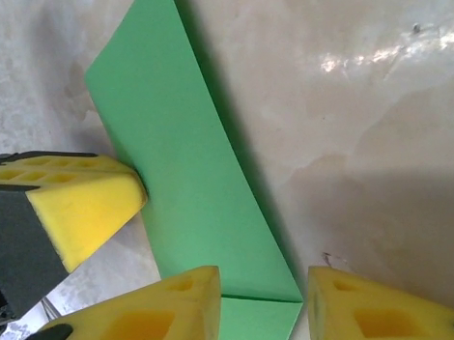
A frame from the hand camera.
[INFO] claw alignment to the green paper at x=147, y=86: 4.0 cm to the left / 3.3 cm up
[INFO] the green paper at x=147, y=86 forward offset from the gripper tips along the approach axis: 5.7 cm
